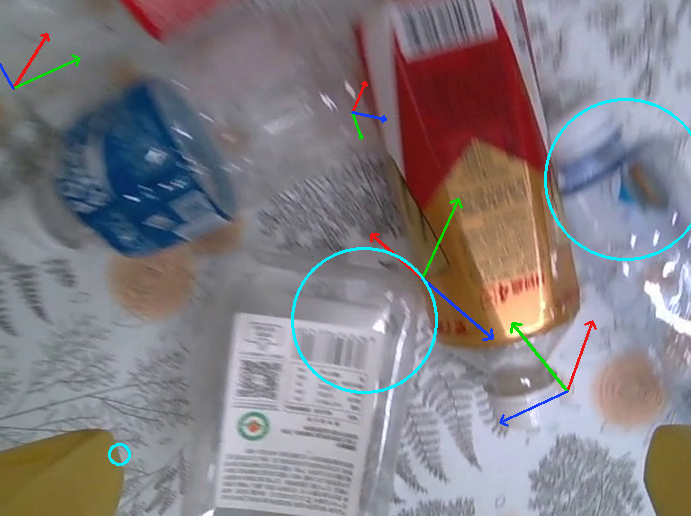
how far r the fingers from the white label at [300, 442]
roughly 13.5 centimeters
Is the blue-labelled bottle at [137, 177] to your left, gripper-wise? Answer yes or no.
Yes
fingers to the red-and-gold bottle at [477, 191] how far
Around 12.2 centimeters, I'd say.
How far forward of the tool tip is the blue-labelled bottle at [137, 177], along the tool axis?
About 11.9 centimeters.
